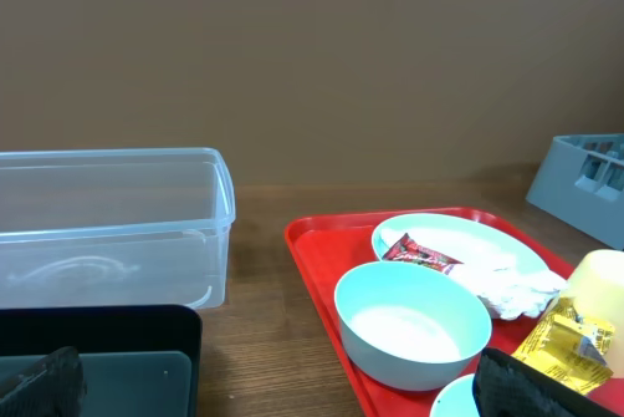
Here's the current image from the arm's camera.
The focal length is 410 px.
Starting at the middle of the photo, does the path to the yellow wrapper head away from or towards the right border? towards
If the camera pans right, does the yellow wrapper leave the frame later or earlier than whatever is at the centre right now? later
